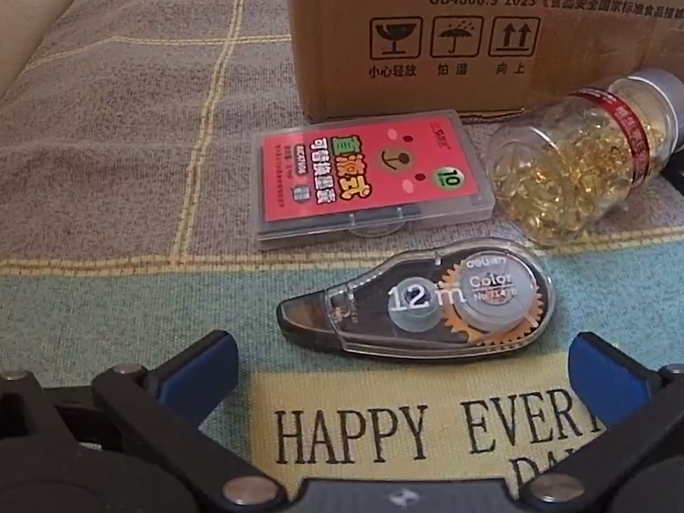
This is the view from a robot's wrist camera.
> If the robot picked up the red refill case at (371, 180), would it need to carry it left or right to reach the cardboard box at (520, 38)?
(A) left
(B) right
(B)
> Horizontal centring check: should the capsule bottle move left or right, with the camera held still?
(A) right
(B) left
(B)
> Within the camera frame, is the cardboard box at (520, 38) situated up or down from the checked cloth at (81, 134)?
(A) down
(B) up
(B)
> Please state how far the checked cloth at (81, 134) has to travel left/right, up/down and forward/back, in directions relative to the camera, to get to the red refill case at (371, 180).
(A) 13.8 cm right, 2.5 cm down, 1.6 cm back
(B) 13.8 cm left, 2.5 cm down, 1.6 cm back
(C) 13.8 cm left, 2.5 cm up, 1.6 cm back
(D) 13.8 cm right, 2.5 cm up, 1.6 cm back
(A)
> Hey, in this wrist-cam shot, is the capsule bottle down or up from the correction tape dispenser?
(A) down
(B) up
(B)
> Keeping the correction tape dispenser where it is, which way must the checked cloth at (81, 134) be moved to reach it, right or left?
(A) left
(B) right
(B)
